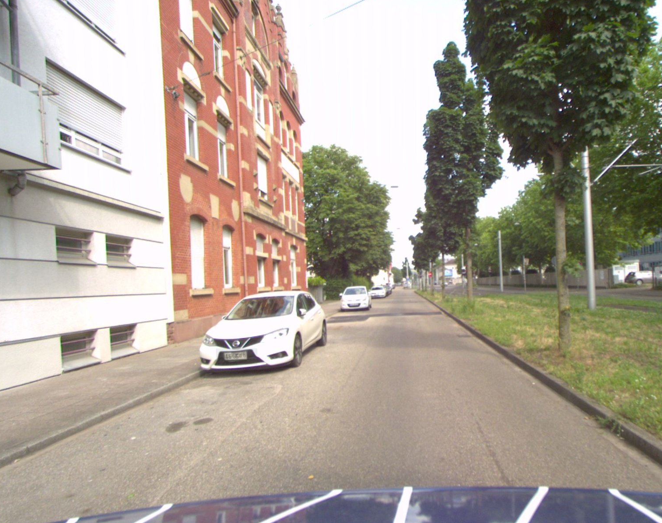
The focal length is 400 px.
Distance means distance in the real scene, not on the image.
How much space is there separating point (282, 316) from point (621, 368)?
7.76m

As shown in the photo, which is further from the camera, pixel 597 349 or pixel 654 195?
pixel 654 195

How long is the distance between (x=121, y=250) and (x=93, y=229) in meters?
1.03

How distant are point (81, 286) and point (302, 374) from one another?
190 inches

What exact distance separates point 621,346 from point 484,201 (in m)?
9.80

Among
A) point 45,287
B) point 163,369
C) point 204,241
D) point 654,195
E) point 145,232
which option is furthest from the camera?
point 654,195

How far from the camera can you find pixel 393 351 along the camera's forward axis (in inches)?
374

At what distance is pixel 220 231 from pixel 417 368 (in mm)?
10054

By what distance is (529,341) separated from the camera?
28.9 feet

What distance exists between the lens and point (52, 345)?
8386mm

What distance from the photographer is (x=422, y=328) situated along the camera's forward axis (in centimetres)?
1396

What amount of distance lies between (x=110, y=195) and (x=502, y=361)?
938cm

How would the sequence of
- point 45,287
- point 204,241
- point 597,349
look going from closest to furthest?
point 597,349
point 45,287
point 204,241

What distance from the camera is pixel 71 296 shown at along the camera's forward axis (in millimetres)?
8969

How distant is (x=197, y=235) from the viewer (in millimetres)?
14268

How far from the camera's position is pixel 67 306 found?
8.84 metres

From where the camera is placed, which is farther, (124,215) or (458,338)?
(458,338)

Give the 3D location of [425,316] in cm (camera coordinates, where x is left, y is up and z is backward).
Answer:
(-463, -261, -1857)

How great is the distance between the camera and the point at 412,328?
14.0 meters

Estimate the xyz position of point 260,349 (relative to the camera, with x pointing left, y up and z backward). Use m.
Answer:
(1.17, -1.59, -7.49)

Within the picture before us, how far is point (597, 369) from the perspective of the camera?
18.1 ft

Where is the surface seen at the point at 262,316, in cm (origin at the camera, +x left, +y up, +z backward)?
(161, -141, -1073)
